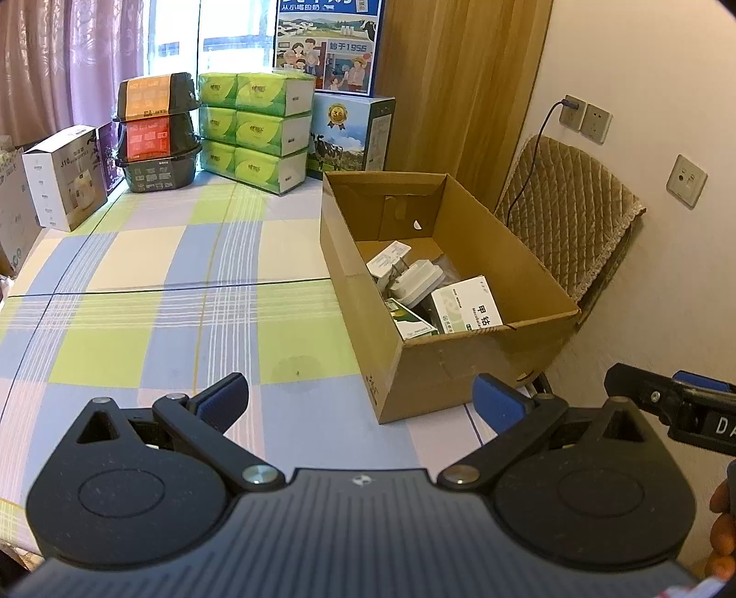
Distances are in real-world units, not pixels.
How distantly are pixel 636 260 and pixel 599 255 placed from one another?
10.7cm

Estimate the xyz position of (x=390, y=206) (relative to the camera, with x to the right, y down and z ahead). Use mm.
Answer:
(47, -144, 551)

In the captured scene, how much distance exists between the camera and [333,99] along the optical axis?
62.7cm

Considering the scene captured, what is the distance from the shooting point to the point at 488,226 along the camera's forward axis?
0.459 meters

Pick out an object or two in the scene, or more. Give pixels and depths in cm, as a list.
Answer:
- open brown cardboard box (465, 364): 29.8 cm
- checked-cloth counter (152, 295): 43.6 cm

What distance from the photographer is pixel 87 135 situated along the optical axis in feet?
1.546

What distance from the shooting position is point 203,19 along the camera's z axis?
1148 millimetres

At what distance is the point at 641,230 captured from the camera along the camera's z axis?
1.915 ft

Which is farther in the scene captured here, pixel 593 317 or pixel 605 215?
pixel 593 317

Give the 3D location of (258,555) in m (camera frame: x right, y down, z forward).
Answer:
(-0.016, 0.040, 0.040)

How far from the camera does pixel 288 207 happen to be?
652 mm

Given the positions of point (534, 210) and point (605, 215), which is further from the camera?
point (534, 210)

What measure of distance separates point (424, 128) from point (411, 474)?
932mm

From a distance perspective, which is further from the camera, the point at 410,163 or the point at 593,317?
the point at 410,163

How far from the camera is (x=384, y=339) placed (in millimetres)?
289

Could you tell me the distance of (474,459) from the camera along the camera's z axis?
65 millimetres

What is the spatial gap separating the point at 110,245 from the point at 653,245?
111.0 centimetres

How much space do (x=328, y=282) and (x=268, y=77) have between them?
407 mm
